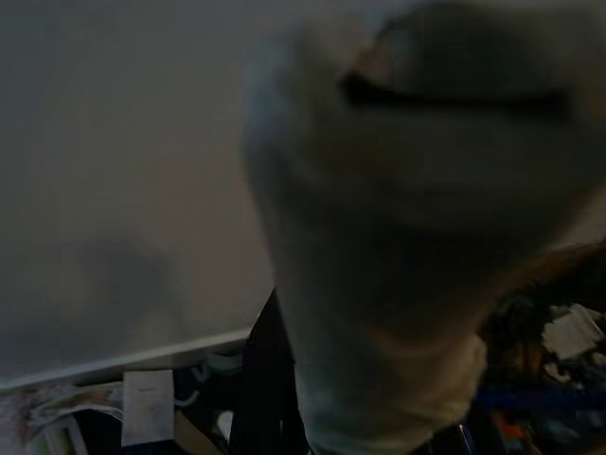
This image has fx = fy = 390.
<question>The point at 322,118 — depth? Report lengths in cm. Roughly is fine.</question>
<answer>approximately 6 centimetres</answer>
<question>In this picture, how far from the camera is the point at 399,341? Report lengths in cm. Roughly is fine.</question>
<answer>approximately 6 centimetres</answer>
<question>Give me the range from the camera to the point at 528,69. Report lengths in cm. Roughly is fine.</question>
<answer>approximately 6 centimetres</answer>
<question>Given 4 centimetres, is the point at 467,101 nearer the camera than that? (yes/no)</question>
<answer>no</answer>
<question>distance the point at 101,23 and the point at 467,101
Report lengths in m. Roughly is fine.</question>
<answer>approximately 0.29 metres</answer>
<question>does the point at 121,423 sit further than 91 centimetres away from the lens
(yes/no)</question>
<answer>no</answer>
